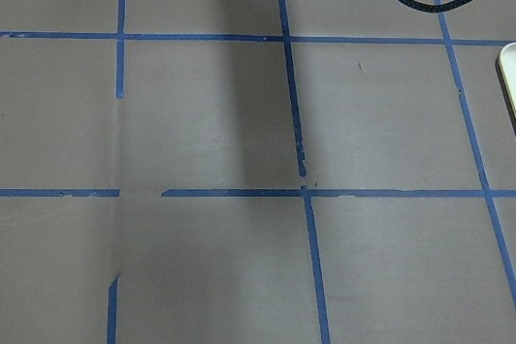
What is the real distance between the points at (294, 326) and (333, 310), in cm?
5.1
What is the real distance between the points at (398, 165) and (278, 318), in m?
0.264
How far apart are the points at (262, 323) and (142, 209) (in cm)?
19.5
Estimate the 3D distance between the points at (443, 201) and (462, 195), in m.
0.026
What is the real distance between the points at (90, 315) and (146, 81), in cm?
32.1
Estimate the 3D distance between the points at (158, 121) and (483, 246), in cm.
43.8
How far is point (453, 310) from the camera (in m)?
0.798
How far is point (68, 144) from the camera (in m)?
0.884
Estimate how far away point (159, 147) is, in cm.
88.3
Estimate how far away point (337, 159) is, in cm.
89.2
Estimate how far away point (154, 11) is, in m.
0.993
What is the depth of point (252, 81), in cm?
94.1
